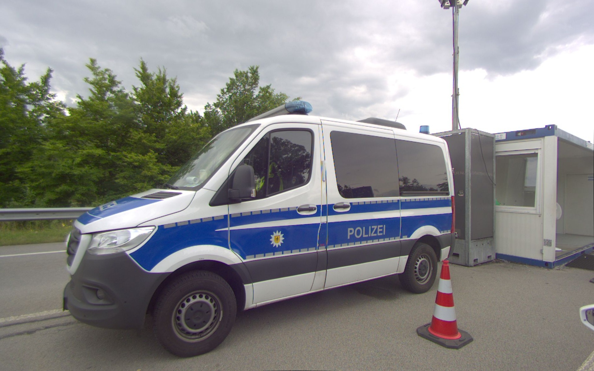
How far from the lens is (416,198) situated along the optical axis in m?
4.45

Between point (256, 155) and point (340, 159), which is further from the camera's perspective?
point (256, 155)

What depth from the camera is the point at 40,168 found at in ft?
37.9

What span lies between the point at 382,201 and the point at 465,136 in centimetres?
327

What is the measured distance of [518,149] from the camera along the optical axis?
658 cm

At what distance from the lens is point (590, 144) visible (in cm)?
821

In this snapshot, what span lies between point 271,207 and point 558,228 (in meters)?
12.0

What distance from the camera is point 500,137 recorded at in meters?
6.85

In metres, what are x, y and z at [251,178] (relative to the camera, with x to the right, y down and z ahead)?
(-0.75, -0.14, 4.78)

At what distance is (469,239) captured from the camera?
20.6 feet

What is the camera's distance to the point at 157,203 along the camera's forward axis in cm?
258

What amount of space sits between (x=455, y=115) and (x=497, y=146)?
120 centimetres

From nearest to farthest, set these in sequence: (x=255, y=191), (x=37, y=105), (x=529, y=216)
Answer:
1. (x=255, y=191)
2. (x=529, y=216)
3. (x=37, y=105)

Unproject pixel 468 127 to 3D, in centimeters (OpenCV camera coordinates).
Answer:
(342, -117, 617)

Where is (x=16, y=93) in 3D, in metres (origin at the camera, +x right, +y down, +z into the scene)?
(-12.19, -3.93, 13.15)

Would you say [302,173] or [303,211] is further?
[302,173]

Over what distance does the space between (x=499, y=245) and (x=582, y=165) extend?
20.6 ft

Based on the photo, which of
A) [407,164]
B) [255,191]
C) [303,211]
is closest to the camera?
[303,211]

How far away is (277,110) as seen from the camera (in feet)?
11.5

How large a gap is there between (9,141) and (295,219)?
1474 cm

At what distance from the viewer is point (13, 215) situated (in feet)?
25.1

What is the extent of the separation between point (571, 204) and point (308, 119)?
1161 centimetres

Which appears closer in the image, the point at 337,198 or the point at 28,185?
the point at 337,198
